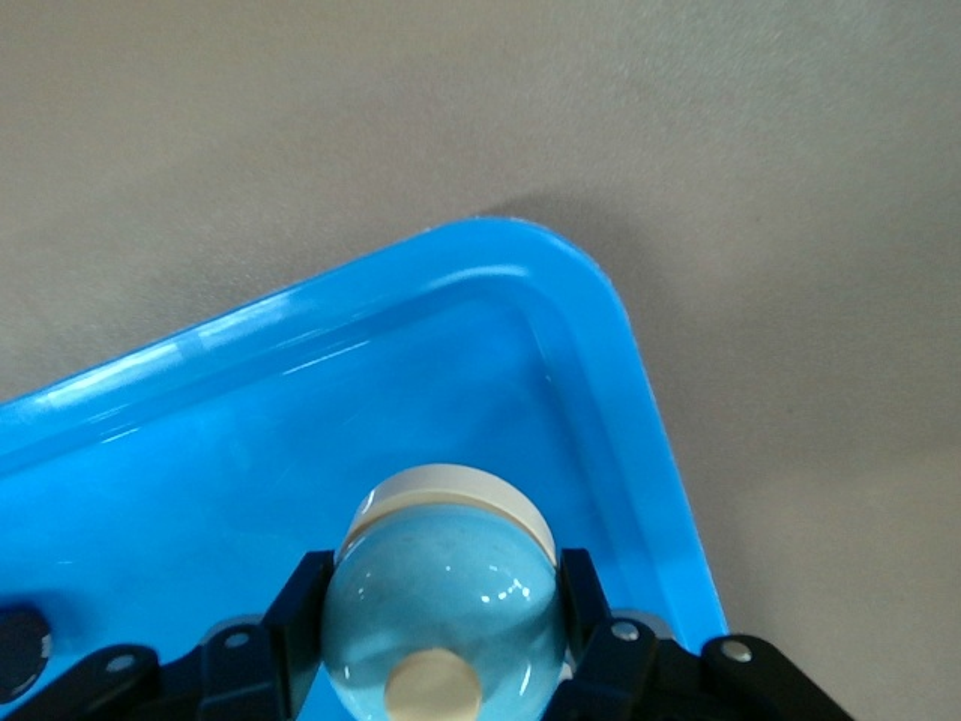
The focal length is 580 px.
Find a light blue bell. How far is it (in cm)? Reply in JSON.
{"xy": [445, 594], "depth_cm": 12.3}
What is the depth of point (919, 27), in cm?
15.1
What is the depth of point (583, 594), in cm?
13.0
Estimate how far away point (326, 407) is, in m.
0.188
